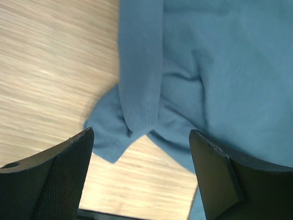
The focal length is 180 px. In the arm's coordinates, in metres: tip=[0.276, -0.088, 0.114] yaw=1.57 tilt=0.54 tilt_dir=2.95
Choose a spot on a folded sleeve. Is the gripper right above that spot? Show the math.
Folded sleeve: at (137, 91)
Going straight down, the gripper lands at: (134, 100)
Gap right in the picture ≈ 0.004 m
Gap up in the picture ≈ 0.011 m
Picture right, in the arm's axes = (cos(yaw), sin(yaw)) = (cos(1.57), sin(1.57)) = (0.001, 1.000)
Picture up, in the arm's axes = (-sin(yaw), cos(yaw)) = (-1.000, 0.001)
Move = gap right × picture right + gap up × picture up = 0.004 × (0.001, 1.000) + 0.011 × (-1.000, 0.001) = (-0.011, 0.004) m
Goal = tip + move = (0.276, -0.088) + (-0.011, 0.004) = (0.265, -0.084) m
Length of the move = √((-0.011)² + 0.004²) = 0.012 m
Lined up (within 0.02 m)? 0.012 < 0.02, so yes
